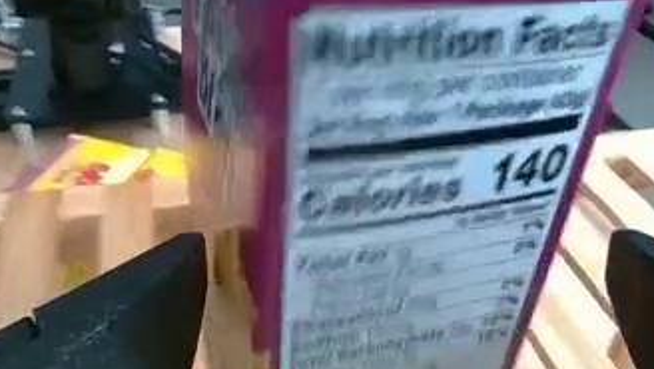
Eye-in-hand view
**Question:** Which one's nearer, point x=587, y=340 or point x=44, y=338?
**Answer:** point x=44, y=338

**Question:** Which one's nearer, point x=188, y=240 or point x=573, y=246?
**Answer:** point x=188, y=240

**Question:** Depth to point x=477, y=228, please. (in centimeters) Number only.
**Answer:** 7.9

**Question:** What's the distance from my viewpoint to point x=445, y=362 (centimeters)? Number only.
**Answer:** 9.5

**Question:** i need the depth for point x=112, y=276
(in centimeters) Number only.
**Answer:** 8.7

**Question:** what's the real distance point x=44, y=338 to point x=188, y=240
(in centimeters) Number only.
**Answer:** 3.3

